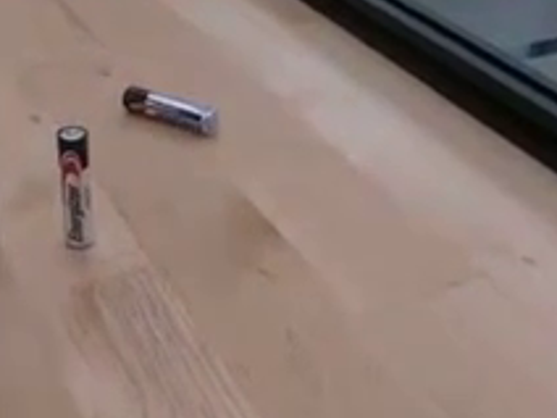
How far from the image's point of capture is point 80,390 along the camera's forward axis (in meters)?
0.237

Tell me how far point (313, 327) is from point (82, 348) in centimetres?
7.1

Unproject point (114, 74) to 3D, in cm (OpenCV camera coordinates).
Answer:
(-7.8, -6.3, 40.2)

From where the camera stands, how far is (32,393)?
9.21 inches

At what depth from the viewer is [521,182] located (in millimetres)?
346

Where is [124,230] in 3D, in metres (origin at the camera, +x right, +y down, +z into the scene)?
(-0.055, 0.007, 0.303)

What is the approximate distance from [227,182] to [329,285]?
68 mm

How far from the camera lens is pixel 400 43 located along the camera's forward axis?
0.425 metres

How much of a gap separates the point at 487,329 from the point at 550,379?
0.024 m

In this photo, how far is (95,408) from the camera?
0.232 meters

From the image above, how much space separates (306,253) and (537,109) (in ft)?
0.376

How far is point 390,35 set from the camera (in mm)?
431

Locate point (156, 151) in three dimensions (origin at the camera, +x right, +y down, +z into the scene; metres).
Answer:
(-0.051, -0.023, 0.349)

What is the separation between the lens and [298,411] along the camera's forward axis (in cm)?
24.0

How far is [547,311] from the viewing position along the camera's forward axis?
0.939ft

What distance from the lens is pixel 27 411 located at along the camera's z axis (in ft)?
0.747

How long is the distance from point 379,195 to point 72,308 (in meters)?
0.126

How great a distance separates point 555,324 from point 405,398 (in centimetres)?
5.9
